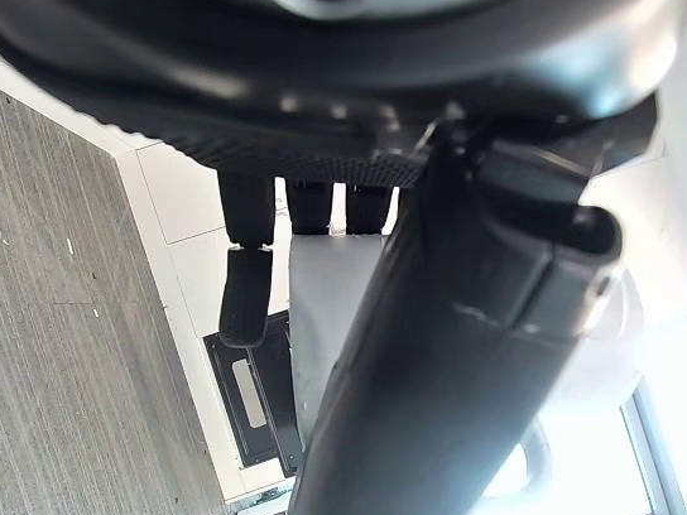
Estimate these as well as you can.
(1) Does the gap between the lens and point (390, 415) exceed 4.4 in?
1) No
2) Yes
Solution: 1
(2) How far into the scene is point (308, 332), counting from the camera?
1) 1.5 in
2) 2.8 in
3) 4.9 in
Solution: 3
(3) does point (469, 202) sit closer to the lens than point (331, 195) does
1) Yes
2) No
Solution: 1
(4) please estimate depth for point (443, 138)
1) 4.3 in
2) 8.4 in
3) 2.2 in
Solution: 3
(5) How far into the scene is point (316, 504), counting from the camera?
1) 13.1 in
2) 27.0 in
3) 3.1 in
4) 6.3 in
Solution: 3
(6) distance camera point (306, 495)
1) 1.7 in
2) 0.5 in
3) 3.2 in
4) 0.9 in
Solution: 3
